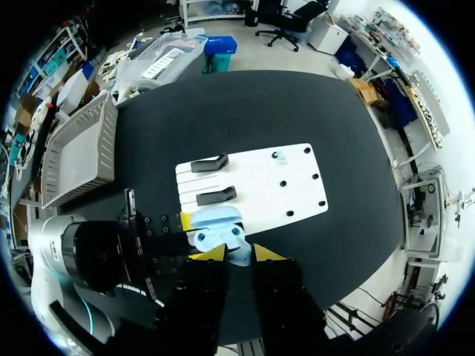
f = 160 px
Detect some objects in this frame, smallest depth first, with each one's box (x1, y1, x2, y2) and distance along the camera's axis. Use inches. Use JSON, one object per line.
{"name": "black plastic handle", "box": [196, 186, 237, 206], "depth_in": 10.2}
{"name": "black plastic handle", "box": [191, 154, 229, 173], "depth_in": 10.6}
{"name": "white board", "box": [176, 144, 329, 235], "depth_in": 11.9}

